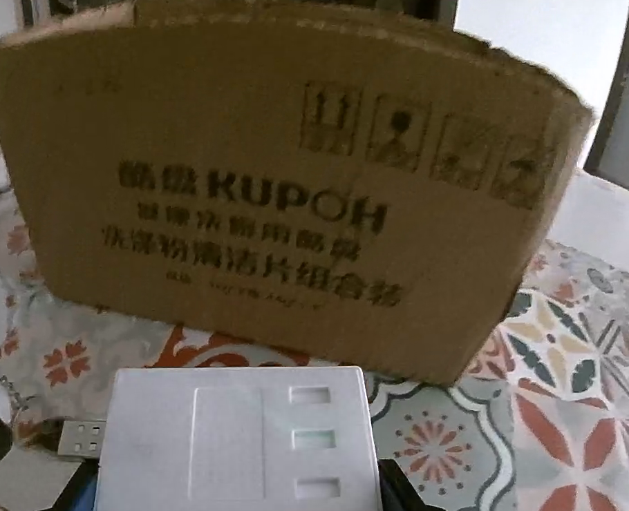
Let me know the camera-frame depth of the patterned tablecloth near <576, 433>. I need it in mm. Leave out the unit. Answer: 194
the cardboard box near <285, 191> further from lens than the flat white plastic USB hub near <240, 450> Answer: Yep
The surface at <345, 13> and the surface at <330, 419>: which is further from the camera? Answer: surface at <345, 13>
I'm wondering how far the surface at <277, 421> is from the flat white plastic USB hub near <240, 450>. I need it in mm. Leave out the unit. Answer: 13
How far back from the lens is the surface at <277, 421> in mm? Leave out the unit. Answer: 106
